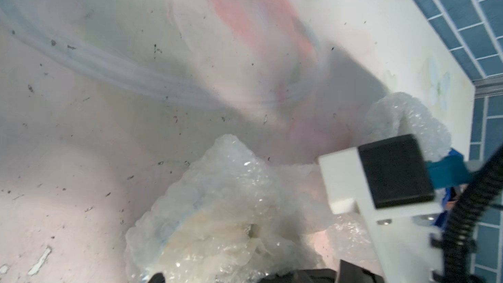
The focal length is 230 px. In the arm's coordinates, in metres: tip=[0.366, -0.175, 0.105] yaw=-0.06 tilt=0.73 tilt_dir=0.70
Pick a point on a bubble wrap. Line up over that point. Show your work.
Bubble wrap: pixel (398, 115)
Going straight down, the gripper lands at: (162, 214)
Offset right in the picture ≈ 0.206 m
Offset up in the picture ≈ 0.074 m
Picture right, in the arm's axes = (cos(yaw), sin(yaw)) = (cos(-0.06), sin(-0.06)) = (0.998, -0.060)
Picture up, in the arm's axes = (-sin(yaw), cos(yaw)) = (0.060, 0.998)
Move = offset right · picture right + offset up · picture up = 0.206 · (0.998, -0.060) + 0.074 · (0.060, 0.998) = (0.210, 0.061) m
Goal = tip + move = (0.366, -0.175) + (0.210, 0.061) = (0.576, -0.114) m
Length of the move = √(0.210² + 0.061²) = 0.219 m
Lined up before the move (within 0.02 m)? 0.219 ≥ 0.02, so no
